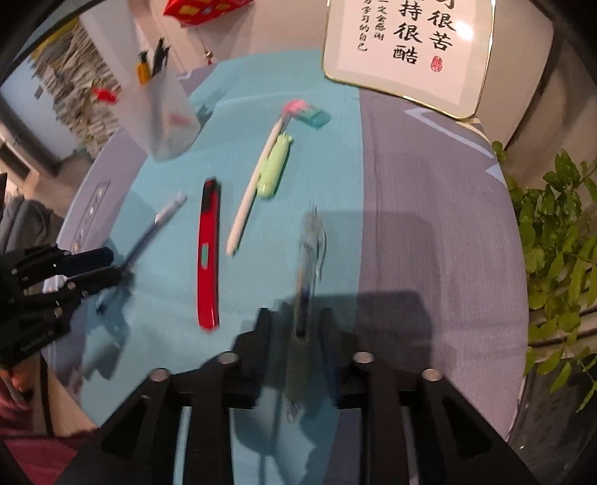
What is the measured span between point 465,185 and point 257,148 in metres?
0.189

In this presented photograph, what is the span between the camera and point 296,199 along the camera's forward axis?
0.166 meters

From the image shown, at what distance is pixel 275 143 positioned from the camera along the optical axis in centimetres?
18.8

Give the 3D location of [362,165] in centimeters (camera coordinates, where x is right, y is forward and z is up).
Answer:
(5.3, 16.9, 7.2)

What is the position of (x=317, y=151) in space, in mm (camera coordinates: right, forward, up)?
(18, 180, 87)

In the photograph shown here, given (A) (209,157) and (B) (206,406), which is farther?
(A) (209,157)

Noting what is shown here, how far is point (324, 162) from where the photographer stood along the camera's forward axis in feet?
0.574

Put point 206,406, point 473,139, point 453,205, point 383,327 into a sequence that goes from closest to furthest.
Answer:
1. point 206,406
2. point 383,327
3. point 453,205
4. point 473,139

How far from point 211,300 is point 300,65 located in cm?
33.5

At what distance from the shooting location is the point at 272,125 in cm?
20.2

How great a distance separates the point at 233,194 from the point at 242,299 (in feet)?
0.280

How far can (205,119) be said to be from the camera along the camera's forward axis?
228 mm

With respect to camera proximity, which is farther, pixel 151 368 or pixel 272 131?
pixel 272 131

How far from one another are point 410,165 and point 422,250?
7.5 cm

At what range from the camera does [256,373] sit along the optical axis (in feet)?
0.237

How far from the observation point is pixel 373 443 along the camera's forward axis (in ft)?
0.139

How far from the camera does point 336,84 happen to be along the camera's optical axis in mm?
219

